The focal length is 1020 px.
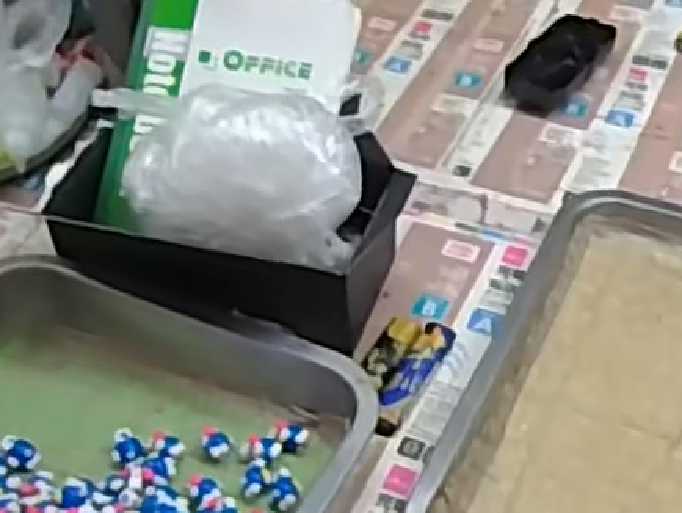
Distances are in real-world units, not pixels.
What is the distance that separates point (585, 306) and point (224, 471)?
0.788 ft

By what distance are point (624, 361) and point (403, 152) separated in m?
0.245

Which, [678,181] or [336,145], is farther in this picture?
[678,181]

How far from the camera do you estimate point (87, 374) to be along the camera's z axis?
0.618m

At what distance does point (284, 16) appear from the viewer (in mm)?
649

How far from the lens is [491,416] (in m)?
0.554

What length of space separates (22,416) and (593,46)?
0.501m

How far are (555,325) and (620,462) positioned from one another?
0.105m

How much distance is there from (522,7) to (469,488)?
51.5 centimetres

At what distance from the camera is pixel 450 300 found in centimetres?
63.5

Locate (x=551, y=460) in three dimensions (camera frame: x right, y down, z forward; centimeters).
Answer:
(11.2, 10.8, 53.4)

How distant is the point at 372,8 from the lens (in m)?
0.919

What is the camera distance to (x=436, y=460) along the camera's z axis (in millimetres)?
515

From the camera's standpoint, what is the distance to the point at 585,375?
577 mm

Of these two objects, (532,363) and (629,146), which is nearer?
(532,363)

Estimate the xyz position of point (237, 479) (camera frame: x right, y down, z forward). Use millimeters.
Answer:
(-54, 116, 530)

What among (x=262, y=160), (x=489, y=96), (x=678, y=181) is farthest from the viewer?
(x=489, y=96)

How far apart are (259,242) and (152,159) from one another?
0.077 metres

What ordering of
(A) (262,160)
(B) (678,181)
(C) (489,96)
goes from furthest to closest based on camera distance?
(C) (489,96) → (B) (678,181) → (A) (262,160)

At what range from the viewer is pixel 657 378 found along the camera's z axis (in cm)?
56.9

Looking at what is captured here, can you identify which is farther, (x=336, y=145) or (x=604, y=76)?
(x=604, y=76)

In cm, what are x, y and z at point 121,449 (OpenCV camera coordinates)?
(-11.7, 10.3, 54.8)

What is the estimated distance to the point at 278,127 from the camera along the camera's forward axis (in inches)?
20.93
